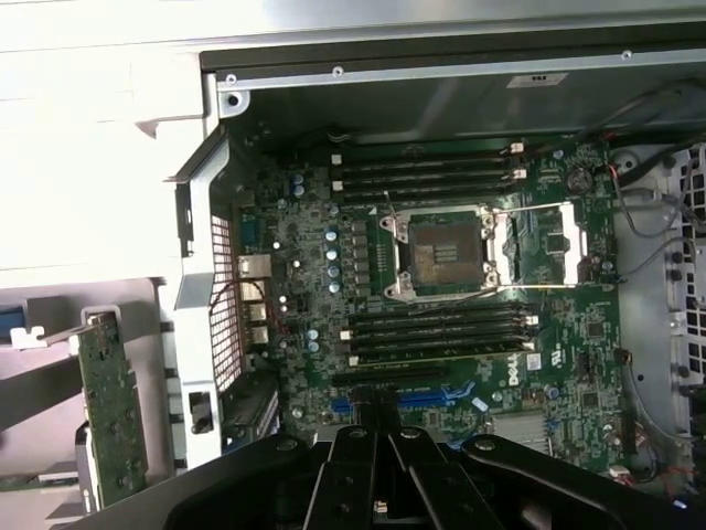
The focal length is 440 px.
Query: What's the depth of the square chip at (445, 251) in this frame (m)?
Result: 0.352 meters
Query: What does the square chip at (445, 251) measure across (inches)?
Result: 2.3 inches
